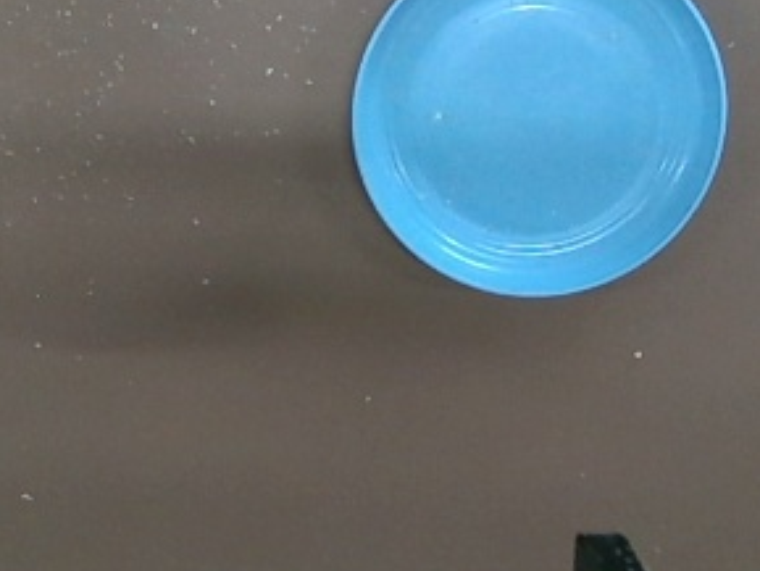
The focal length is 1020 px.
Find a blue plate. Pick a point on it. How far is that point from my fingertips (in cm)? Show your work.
Where the fingertips would meet: at (276, 555), depth ~ 16.4 cm
Blue plate: at (537, 85), depth ~ 55.4 cm
Forward = object depth - fingertip depth = 55.4 - 16.4 = 39.0 cm
Right of the fingertips ~ 11.8 cm
Down from the fingertips ~ -10.8 cm
Total distance = sqrt(forward**2 + right**2 + down**2) = sqrt(39.0**2 + 11.8**2 + (-10.8)**2) = 42.2 cm
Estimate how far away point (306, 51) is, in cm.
56.1
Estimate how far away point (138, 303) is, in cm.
59.5
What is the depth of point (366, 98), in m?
0.546
